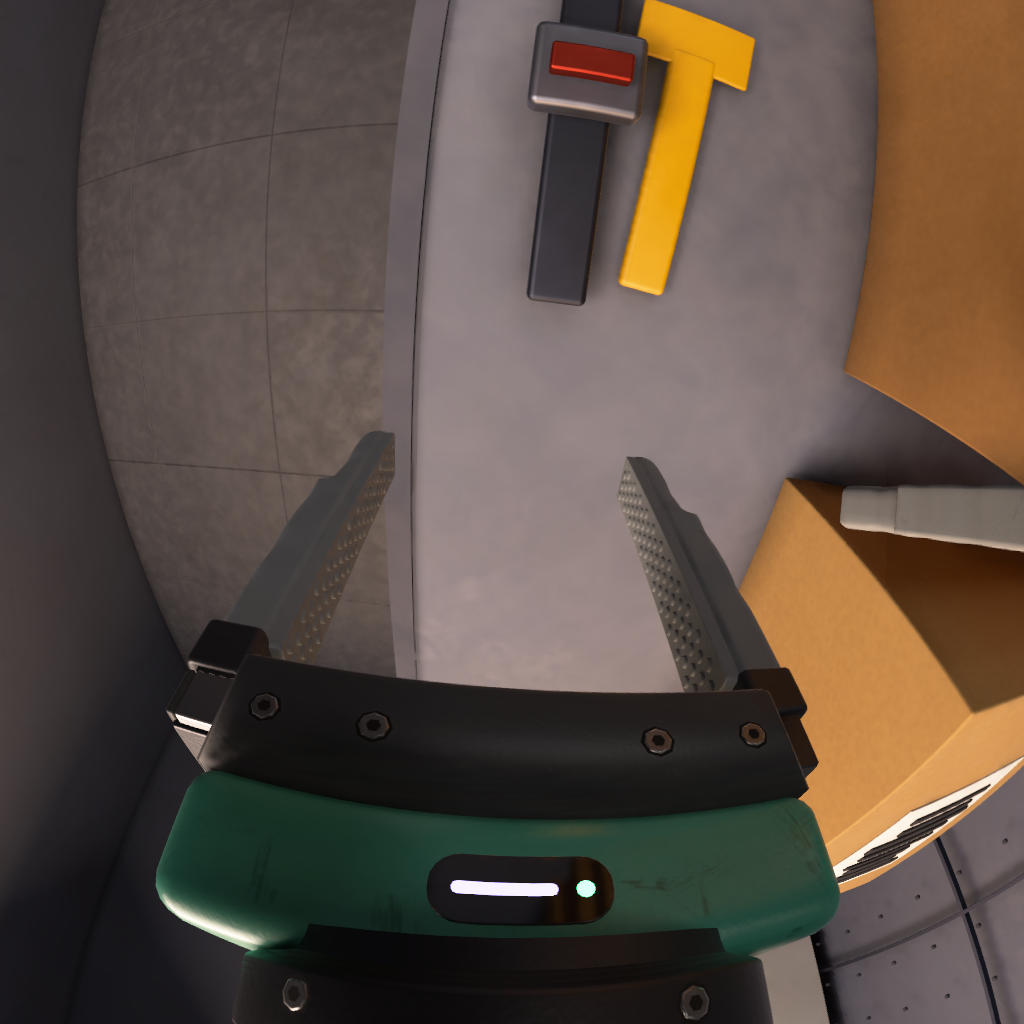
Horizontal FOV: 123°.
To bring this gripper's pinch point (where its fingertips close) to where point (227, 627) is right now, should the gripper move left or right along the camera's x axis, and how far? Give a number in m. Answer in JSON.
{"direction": "left", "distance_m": 0.049}

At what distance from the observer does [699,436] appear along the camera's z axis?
325 millimetres

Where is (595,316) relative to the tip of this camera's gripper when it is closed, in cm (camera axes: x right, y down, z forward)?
(5.4, -10.7, 11.5)

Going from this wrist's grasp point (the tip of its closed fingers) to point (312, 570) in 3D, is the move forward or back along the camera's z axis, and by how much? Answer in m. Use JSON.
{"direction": "back", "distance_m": 0.073}

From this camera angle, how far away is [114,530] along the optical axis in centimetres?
124.7

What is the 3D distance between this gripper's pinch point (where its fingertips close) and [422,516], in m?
0.205

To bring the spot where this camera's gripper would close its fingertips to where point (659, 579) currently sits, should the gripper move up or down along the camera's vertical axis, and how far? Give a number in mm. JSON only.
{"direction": "down", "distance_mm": 35}

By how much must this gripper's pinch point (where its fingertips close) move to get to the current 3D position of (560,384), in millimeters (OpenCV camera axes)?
(33, -67, 139)

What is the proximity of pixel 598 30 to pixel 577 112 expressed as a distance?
53 mm

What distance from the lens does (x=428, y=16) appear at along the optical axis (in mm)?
172

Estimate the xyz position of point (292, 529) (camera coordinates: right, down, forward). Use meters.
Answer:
(-0.052, 0.004, 0.104)

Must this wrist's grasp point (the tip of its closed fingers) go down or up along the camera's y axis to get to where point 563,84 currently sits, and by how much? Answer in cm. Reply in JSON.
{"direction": "up", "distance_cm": 19.9}

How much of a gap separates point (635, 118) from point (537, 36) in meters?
0.069

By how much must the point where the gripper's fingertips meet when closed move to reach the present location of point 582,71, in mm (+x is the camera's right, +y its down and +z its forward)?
(35, -199, -6)

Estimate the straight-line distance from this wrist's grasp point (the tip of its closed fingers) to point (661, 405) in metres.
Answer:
0.188

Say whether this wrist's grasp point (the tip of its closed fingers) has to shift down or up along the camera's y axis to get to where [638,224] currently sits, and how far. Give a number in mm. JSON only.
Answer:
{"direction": "up", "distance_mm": 155}

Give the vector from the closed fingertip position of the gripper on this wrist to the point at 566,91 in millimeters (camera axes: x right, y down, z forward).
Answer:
(28, -196, 7)

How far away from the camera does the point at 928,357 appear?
0.202 metres

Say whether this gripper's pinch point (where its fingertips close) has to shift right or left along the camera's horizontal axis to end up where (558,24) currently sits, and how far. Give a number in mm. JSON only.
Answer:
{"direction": "right", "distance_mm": 25}

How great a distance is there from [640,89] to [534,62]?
0.184 feet
